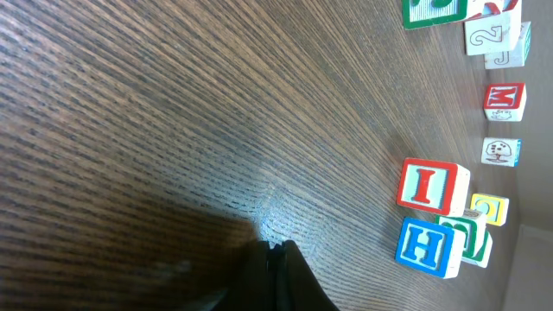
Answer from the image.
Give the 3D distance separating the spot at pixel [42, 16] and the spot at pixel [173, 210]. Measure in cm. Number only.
5
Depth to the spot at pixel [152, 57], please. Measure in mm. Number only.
66
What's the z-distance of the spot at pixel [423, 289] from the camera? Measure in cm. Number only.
23
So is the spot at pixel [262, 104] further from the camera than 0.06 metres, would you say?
Yes
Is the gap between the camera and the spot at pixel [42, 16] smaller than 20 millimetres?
No
